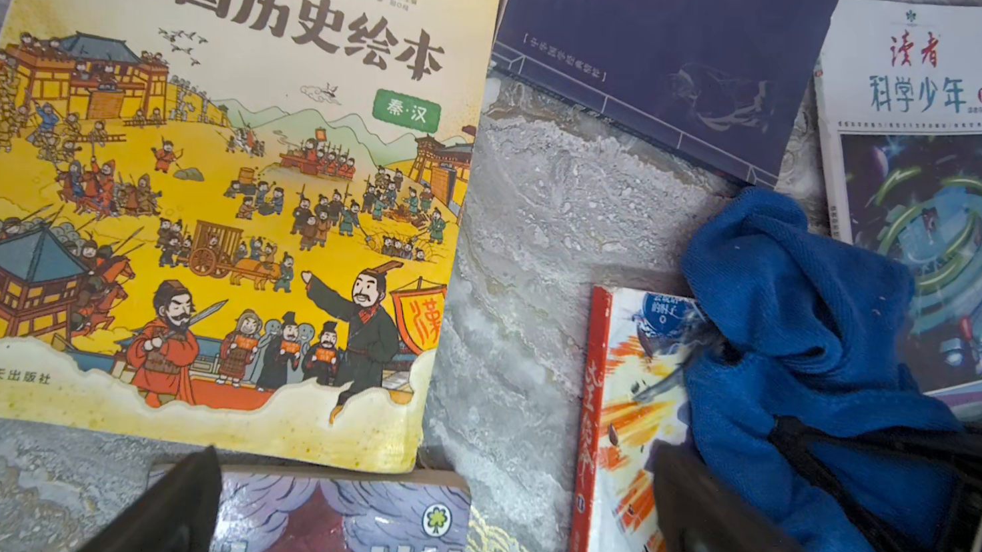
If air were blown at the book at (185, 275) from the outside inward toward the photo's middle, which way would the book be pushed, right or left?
Right

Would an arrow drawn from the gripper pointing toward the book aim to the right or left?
Left

